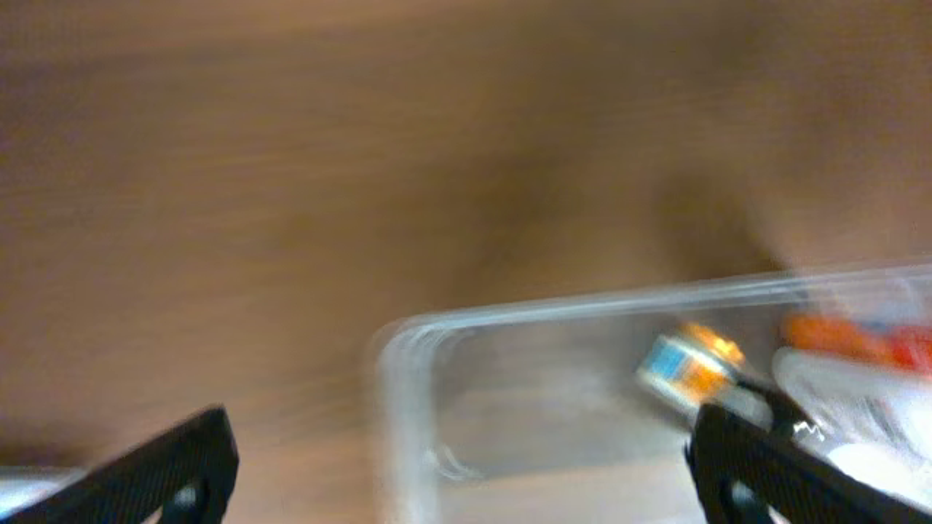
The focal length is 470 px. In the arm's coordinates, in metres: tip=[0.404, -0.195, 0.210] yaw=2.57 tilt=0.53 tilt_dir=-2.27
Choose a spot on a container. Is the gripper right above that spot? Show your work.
Container: pixel (529, 435)
Where the gripper would land: (441, 337)
Gap right in the picture ≈ 0.060 m
Gap up in the picture ≈ -0.065 m
Picture right, in the arm's axes = (cos(yaw), sin(yaw)) = (cos(2.57), sin(2.57)) = (-0.841, 0.541)
Picture up, in the arm's axes = (-sin(yaw), cos(yaw)) = (-0.541, -0.841)
Move = gap right * picture right + gap up * picture up = 0.060 * (-0.841, 0.541) + (-0.065) * (-0.541, -0.841) = (-0.015, 0.087) m
Goal = tip + move = (0.404, -0.195) + (-0.015, 0.087) = (0.389, -0.108) m
Distance to move = sqrt((-0.015)^2 + 0.087^2) = 0.088 m
Lined up (within 0.02 m)? 0.088 >= 0.02, so no
